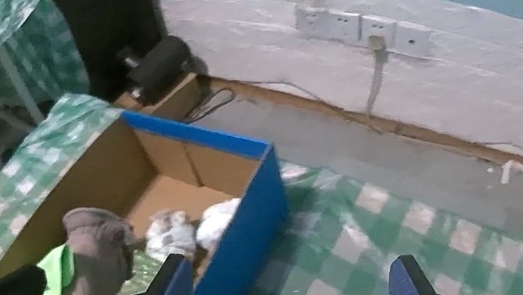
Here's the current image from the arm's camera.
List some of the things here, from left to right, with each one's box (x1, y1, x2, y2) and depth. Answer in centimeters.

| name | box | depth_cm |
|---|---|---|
| black cylindrical object | [124, 35, 191, 104] | 99.8 |
| white cloth | [145, 210, 197, 262] | 37.5 |
| white cloth | [196, 198, 240, 253] | 37.9 |
| white wall socket | [295, 6, 361, 44] | 84.7 |
| white wall socket | [360, 15, 396, 50] | 80.2 |
| white wall socket | [390, 21, 432, 58] | 77.9 |

